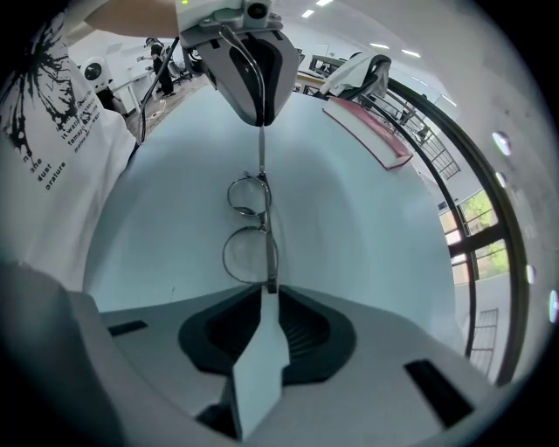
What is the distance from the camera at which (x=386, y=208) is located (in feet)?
0.655

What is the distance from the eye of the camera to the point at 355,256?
0.493 feet

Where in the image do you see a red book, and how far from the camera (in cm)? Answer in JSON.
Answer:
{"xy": [371, 132], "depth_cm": 25.0}

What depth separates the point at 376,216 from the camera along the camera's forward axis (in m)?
0.186

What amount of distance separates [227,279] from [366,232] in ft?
0.622

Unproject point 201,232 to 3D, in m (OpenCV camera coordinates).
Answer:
(-0.079, 0.011, 0.131)

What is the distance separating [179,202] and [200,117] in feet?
0.743

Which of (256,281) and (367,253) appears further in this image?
(367,253)

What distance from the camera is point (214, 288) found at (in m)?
0.112

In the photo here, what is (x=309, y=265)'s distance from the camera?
0.137m

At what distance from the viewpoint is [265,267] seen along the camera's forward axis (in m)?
0.129

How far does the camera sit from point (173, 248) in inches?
4.67

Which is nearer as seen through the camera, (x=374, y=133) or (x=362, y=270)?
(x=362, y=270)

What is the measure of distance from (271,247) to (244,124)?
0.247 m

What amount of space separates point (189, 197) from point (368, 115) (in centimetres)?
53.1

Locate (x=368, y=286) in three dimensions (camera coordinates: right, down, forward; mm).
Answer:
(117, 81, 136)

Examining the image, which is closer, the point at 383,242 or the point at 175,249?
the point at 175,249

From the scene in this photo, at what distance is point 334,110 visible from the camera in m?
0.301
